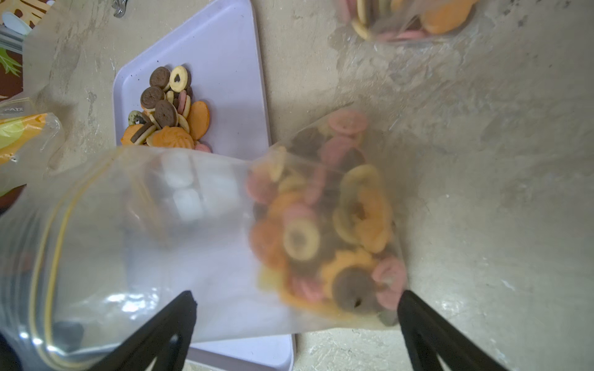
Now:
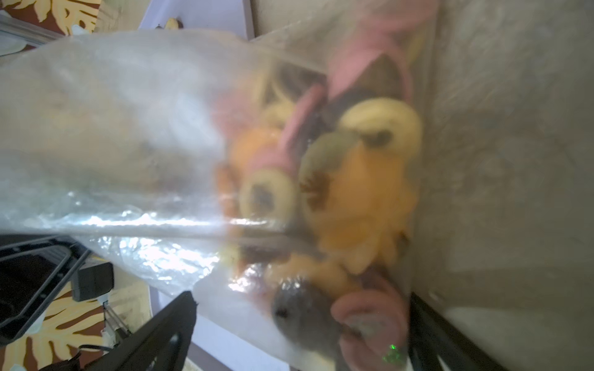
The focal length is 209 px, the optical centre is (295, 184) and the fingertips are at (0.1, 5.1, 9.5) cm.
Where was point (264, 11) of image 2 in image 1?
[273, 92]
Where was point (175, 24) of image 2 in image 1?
[186, 72]
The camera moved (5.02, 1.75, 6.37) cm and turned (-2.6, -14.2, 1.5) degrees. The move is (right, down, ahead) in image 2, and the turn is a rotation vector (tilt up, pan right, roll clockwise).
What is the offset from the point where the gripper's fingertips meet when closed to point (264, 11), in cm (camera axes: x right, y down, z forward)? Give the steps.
In image 1: (273, 92)
Lens distortion: small
With the camera's turn undone = (273, 92) rotated by (2.6, 14.2, -1.5) degrees = (323, 80)
Disparity in y = 80 - 11 = 69 px
Pixels from centre = 80 - 184 = -104 px
Depth = (focal length * move down - pixels from centre * move ahead) / disparity = (209 * 1.75 - (-104) * 6.37) / 69 = (365.75 - (-662.48)) / 69 = 1028.23 / 69 = 14.9 cm
Right of the camera: about -2.3 cm
Down from the camera: about -11.6 cm
From the fingertips = (right, down, depth) - fingertips = (-2.3, -11.6, 14.9) - (0.1, 5.1, 9.5) = (-2.4, -16.7, 5.4) cm
Would closing now pinch that exact spot? no
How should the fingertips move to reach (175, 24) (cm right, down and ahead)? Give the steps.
In image 1: (186, 72)
Lens distortion: small
With the camera's turn undone = (186, 72) rotated by (2.6, 14.2, -1.5) degrees = (241, 73)
Disparity in x = 241 - 175 = 66 px
Pixels from centre = 241 - 295 = -54 px
Depth = (focal length * move right - pixels from centre * move ahead) / disparity = (209 * 5.02 - (-54) * 6.37) / 66 = (1049.18 - (-343.98)) / 66 = 1393.16 / 66 = 21.1 cm
Right of the camera: about -12.2 cm
Down from the camera: about -15.1 cm
From the fingertips = (right, down, depth) - fingertips = (-12.2, -15.1, 21.1) - (0.1, 5.1, 9.5) = (-12.3, -20.2, 11.6) cm
Would closing now pinch that exact spot? no
